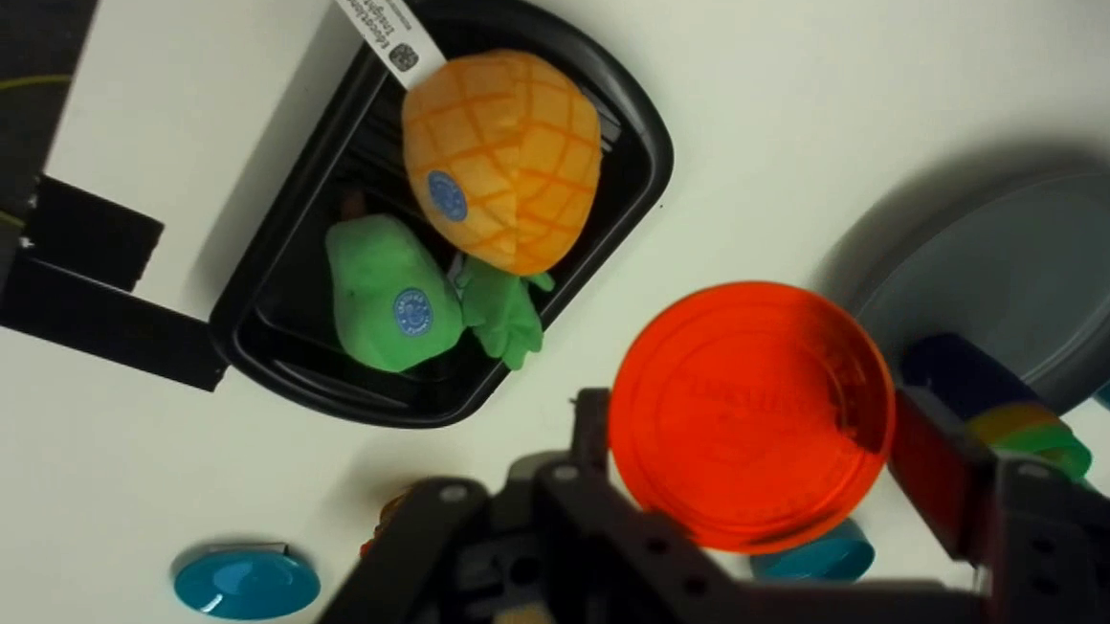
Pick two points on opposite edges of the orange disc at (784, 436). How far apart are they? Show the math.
True size ≈ 6.5 cm
Edge pixels: (637, 336), (866, 493)
Size in the image = √((866 − 637)² + (493 − 336)²) = 278 px
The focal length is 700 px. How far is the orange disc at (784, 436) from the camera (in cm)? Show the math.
Distance from the camera = focal length × true size ÷ size in the image = 700 × 6.5 ÷ 278 = 16.4 cm
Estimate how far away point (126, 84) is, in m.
0.303
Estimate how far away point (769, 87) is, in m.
0.369
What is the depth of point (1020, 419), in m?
0.421
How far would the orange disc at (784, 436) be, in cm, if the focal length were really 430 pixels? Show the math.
Distance from the camera = focal length × true size ÷ size in the image = 430 × 6.5 ÷ 278 = 10.1 cm
